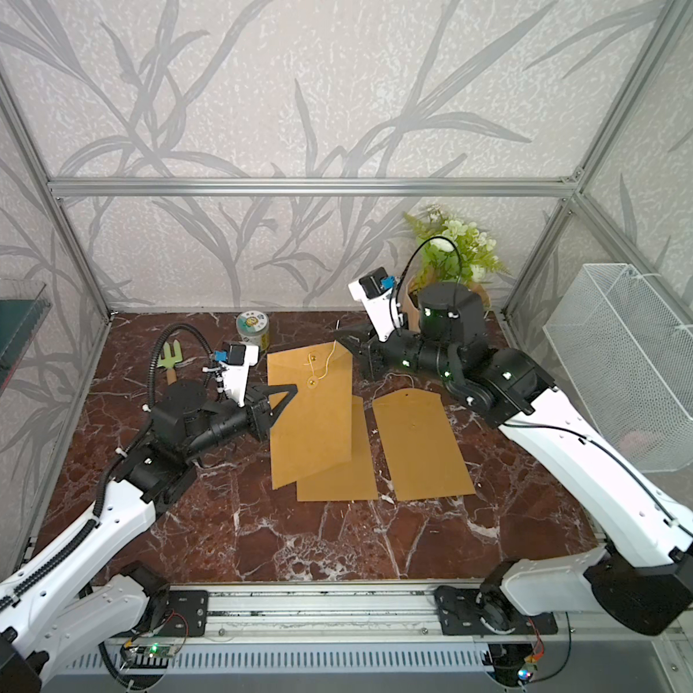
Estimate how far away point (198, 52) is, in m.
0.782
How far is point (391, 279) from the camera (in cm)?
54.1
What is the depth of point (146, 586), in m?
0.647
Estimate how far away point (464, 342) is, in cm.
48.2
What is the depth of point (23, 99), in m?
0.832
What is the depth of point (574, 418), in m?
0.450
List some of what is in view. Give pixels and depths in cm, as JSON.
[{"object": "white wire mesh basket", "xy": [664, 406], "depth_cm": 62.2}, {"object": "aluminium frame back bar", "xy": [528, 187], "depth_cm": 95.5}, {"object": "aluminium front rail", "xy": [265, 614], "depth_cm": 76.4}]
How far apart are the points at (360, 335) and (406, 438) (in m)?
0.472
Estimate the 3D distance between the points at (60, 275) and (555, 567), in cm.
114.6
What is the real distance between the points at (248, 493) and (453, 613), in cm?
43.3
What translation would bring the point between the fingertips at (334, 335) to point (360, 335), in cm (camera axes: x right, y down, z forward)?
3.0, 0.2, -7.0
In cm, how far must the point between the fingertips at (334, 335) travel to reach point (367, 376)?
10.6
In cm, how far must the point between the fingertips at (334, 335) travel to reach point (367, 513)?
41.8
